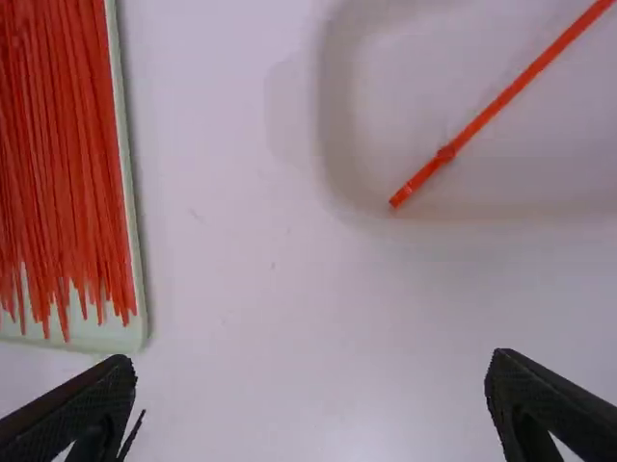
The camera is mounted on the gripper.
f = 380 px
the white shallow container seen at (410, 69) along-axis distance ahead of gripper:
17.4 centimeters.
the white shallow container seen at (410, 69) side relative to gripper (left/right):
Right.
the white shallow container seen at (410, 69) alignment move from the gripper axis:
5.8 centimeters to the right and 6.4 centimeters up.
